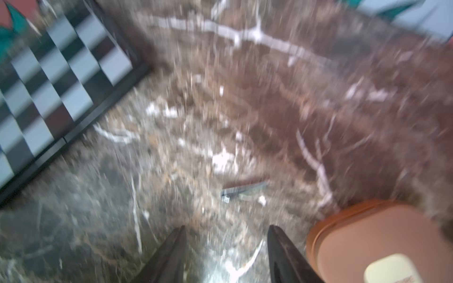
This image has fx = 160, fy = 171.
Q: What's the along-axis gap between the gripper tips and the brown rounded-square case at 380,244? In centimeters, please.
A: About 2.7 cm
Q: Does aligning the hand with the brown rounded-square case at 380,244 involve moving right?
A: Yes
